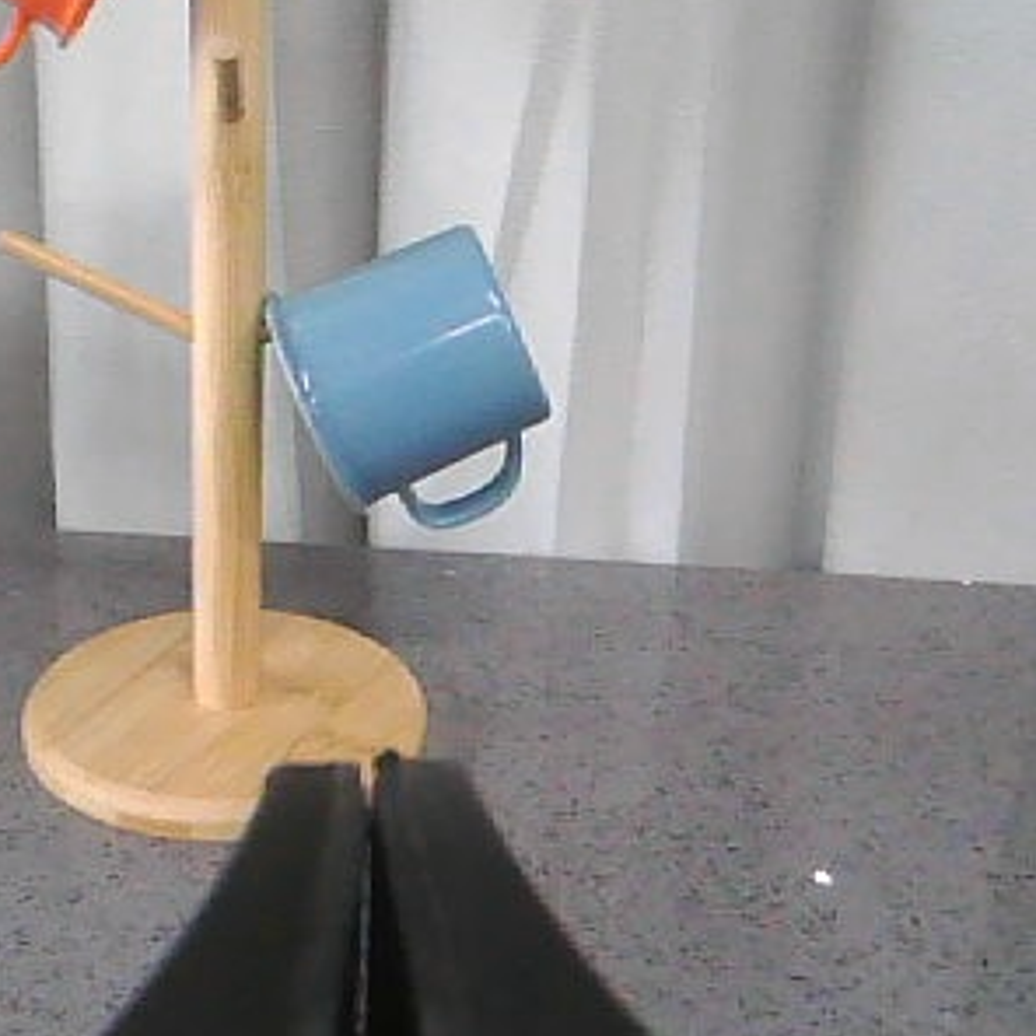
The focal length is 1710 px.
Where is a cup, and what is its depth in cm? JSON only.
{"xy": [407, 362], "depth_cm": 49.5}
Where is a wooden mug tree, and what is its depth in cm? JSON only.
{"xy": [155, 722], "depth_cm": 54.7}
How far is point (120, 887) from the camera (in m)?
0.486
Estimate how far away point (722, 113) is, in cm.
62.9
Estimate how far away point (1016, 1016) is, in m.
0.448
